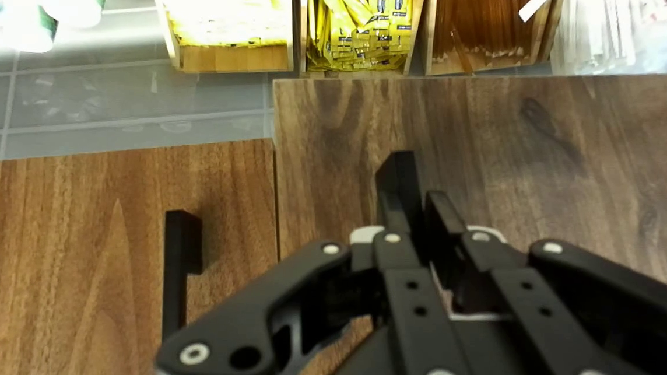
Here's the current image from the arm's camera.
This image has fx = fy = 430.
Question: Report the depth value at the surface at (483, 245). In centimeters, please. Leave out the unit.
Answer: 12.5

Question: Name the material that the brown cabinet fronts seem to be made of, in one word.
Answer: Wood

Question: Is distance camera to the surface at (93, 253) smaller than 62 cm?
Answer: Yes.

Question: Please determine whether the black handle at (177, 260) is closer to the camera than the surface at (369, 235).
Answer: No.

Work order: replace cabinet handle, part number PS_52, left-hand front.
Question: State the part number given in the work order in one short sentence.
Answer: The part number is PS_52.

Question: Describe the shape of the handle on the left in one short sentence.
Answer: It is a long, narrow bar with a squared-off end.

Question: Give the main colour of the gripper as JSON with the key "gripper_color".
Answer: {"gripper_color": "black"}

Question: Work out how far the surface at (643, 41) is from the camera's viewpoint. In centimeters, please. Leave out the unit.
Answer: 52.4

